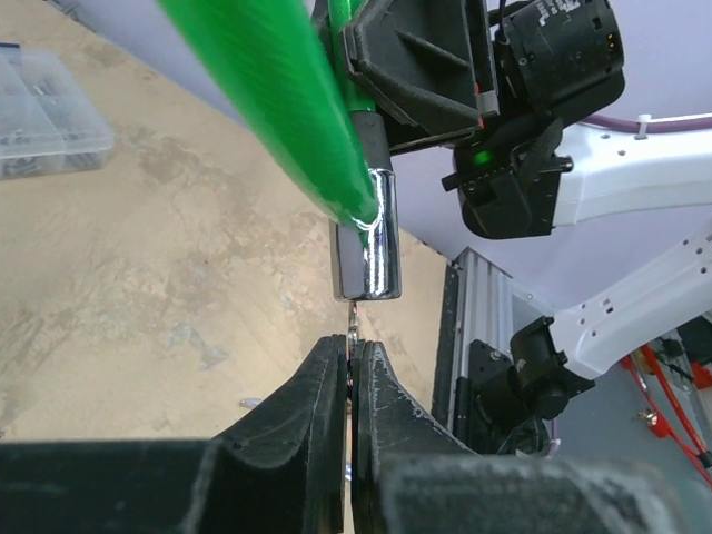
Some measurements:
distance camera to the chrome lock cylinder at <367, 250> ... 0.142 m.
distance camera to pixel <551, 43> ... 0.264 m.
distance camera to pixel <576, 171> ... 0.310 m.
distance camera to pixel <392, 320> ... 0.612 m.
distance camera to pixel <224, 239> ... 0.549 m.
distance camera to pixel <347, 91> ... 0.149 m.
